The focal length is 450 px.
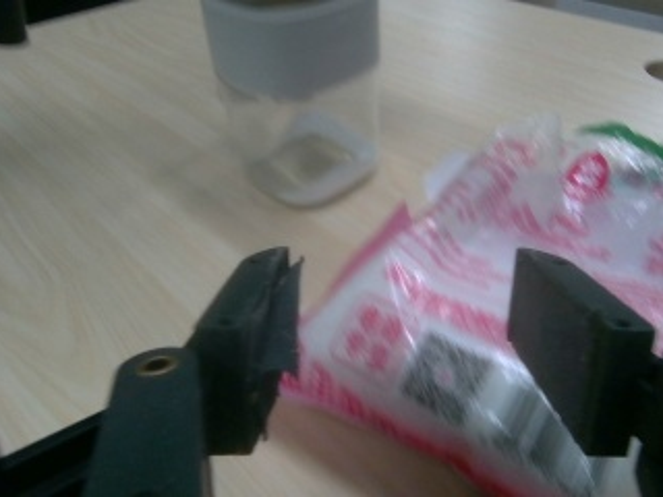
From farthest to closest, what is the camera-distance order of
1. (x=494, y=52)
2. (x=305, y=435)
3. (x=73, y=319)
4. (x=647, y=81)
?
1. (x=494, y=52)
2. (x=647, y=81)
3. (x=73, y=319)
4. (x=305, y=435)

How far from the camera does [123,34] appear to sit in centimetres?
48.3

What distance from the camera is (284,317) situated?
0.09 metres

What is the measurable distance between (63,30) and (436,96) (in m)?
0.42

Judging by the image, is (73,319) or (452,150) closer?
(73,319)

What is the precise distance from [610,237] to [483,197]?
59mm

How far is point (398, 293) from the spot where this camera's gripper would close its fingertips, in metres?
0.04

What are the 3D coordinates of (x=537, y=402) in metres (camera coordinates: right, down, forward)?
(0.057, 0.043, 0.120)

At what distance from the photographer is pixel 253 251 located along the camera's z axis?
0.24 meters

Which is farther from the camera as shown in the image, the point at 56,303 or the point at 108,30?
the point at 108,30

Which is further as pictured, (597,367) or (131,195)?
(131,195)

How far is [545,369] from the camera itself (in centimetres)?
8.3

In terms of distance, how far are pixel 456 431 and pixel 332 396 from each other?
0.146 ft

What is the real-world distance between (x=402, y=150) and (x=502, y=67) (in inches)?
6.19

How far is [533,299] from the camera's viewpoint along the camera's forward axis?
3.49 inches

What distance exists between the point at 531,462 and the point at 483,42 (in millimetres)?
403

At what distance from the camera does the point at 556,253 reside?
18.1 cm

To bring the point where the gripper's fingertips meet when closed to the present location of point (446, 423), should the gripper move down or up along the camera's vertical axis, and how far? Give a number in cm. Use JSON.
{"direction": "down", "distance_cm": 4.5}

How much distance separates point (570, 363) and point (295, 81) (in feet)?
0.56

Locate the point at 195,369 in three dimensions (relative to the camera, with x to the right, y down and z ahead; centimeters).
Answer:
(-1.9, 1.7, 6.6)

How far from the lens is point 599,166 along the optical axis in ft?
0.68

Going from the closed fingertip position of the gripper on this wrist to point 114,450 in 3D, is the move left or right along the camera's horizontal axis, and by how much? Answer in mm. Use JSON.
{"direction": "left", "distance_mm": 40}

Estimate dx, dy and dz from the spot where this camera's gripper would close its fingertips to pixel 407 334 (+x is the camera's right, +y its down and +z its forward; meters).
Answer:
(0.008, 0.021, 0.032)

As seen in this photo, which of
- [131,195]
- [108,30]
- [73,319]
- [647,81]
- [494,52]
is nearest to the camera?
[73,319]

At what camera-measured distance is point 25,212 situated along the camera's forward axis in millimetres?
279

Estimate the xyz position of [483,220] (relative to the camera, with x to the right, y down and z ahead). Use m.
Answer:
(0.062, -0.011, 0.179)

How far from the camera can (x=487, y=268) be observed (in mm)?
162
